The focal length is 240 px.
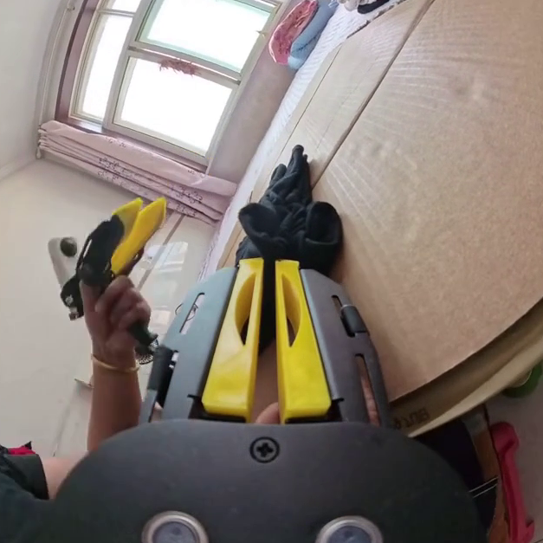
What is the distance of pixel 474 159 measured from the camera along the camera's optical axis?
0.127 m

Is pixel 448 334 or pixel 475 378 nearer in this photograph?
pixel 475 378

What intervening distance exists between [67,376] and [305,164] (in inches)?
98.59

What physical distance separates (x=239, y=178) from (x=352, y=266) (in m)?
3.627

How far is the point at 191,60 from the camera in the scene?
2.587 metres

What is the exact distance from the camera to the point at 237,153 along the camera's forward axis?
3345mm

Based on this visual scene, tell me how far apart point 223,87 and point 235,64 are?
15.58 inches

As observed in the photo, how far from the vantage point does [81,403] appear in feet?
4.966

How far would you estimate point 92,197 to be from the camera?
2.992 metres

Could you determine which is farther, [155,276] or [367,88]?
[155,276]

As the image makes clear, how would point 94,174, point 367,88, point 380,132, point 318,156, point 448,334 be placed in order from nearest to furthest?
point 448,334, point 380,132, point 367,88, point 318,156, point 94,174

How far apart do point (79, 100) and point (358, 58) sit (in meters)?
4.659

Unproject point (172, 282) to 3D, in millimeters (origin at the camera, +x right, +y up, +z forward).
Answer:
(-1152, -134, 2707)

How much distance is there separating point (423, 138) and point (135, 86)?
14.091 feet

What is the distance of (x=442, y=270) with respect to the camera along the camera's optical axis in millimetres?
140

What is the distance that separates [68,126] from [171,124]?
71.30 inches

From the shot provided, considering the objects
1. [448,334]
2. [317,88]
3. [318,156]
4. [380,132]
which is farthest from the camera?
[317,88]

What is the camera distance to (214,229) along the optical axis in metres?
3.692

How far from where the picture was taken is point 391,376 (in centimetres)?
15.0

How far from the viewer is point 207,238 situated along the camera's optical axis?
3.513 meters

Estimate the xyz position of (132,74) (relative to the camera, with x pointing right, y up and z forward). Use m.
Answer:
(-2.086, 2.923, 2.554)

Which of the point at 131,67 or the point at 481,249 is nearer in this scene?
the point at 481,249

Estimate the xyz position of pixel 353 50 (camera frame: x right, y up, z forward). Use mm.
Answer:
(236, 618, 492)
